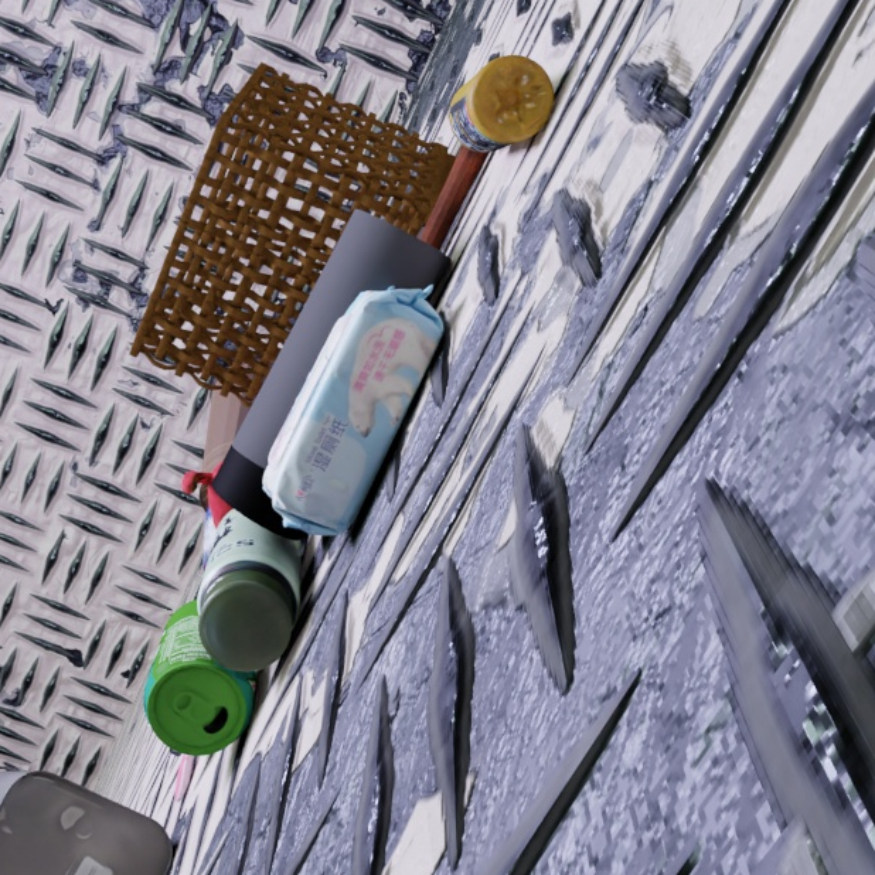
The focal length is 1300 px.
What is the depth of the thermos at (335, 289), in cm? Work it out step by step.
Edges: (404, 232), (250, 520)
Actual span across the view ≈ 24.9 cm
Apparent span = √((404 − 250)² + (520 − 232)²) = 327 px
Distance from the camera = focal length × actual span / apparent span = 1300 × 24.9 / 327 = 99.0 cm
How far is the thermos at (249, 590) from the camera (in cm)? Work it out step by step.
Edges: (264, 527), (230, 669)
Actual span across the view ≈ 11.3 cm
Apparent span = √((264 − 230)² + (669 − 527)²) = 146 px
Distance from the camera = focal length × actual span / apparent span = 1300 × 11.3 / 146 = 100.6 cm
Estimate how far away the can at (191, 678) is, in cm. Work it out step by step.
Edges: (196, 601), (196, 756)
Actual span across the view ≈ 12.2 cm
Apparent span = 756 − 601 = 155 px
Distance from the camera = focal length × actual span / apparent span = 1300 × 12.2 / 155 = 102.3 cm
